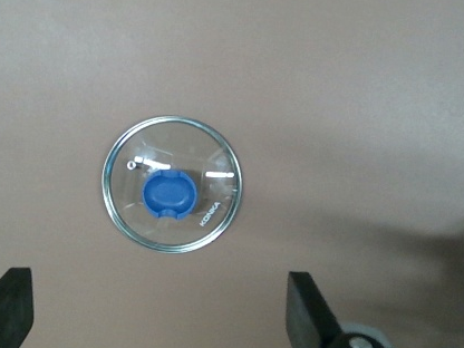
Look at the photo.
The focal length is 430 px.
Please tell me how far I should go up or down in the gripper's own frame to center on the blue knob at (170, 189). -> down: 3.1 centimetres
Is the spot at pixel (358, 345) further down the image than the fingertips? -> yes
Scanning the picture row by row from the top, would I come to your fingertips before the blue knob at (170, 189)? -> no
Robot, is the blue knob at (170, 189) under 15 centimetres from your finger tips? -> no
